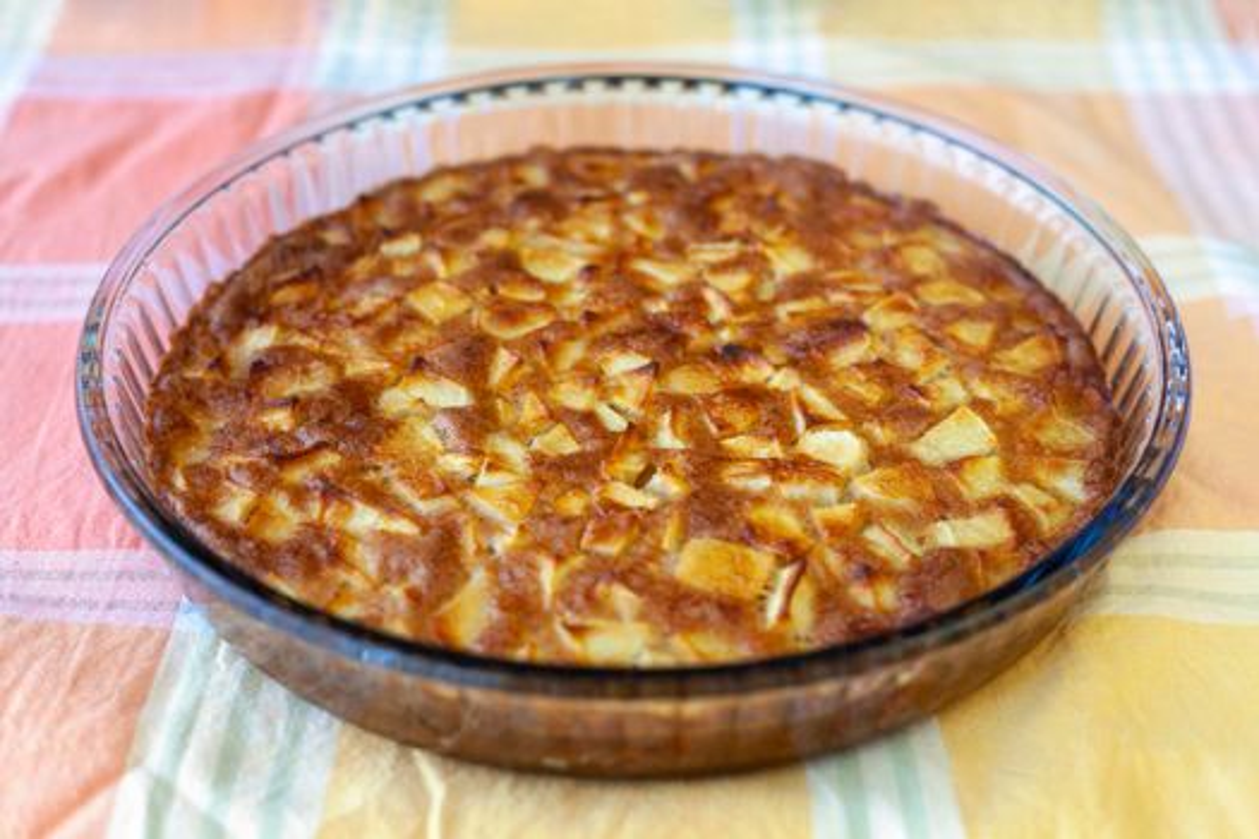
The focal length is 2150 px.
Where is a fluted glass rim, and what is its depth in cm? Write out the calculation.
Location: (624, 677)
Edge pixels: (77, 408), (1181, 418)
Size in the image = √((1181 - 77)² + (418 - 408)²) = 1104 px
Real size ≈ 25.3 cm
Depth = focal length × real size / size in the image = 2150 × 25.3 / 1104 = 49.3 cm
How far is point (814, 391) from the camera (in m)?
0.562
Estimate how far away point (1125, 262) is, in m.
0.600
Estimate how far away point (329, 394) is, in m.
0.558
